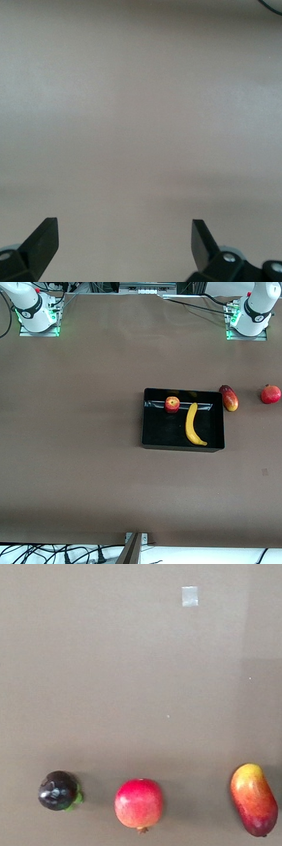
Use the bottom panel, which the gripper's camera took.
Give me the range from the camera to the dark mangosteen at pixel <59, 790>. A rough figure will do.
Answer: About 23 in
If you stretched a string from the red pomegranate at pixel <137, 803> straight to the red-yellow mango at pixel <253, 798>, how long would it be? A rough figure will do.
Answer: About 7 in
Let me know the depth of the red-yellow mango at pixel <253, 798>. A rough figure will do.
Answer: About 23 in
